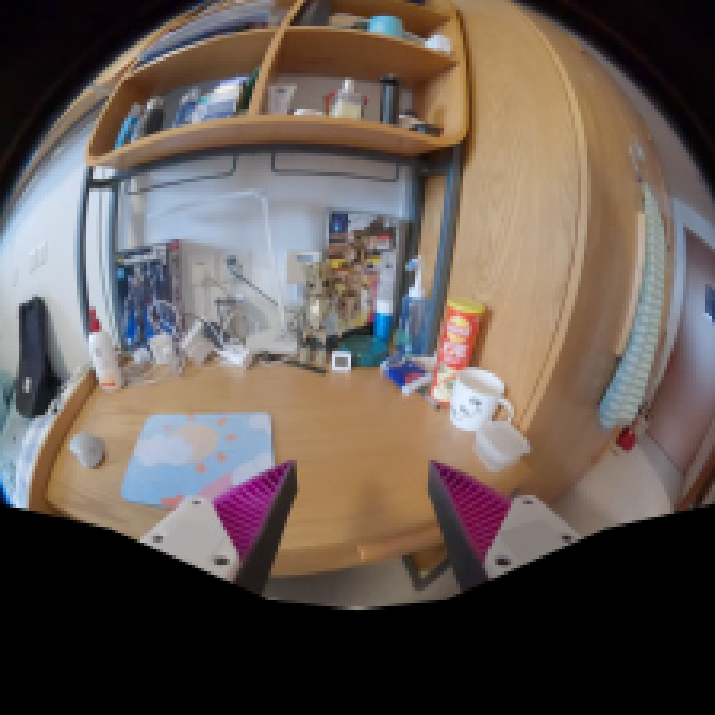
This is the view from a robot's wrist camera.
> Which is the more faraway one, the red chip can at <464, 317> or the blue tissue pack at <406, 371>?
the blue tissue pack
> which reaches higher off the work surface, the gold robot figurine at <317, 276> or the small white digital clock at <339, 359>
the gold robot figurine
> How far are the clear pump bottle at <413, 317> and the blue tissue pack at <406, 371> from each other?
approx. 148mm
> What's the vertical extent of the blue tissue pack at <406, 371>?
approx. 31mm
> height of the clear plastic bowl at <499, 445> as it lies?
approx. 45mm
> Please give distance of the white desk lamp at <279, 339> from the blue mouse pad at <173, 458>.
approx. 436mm
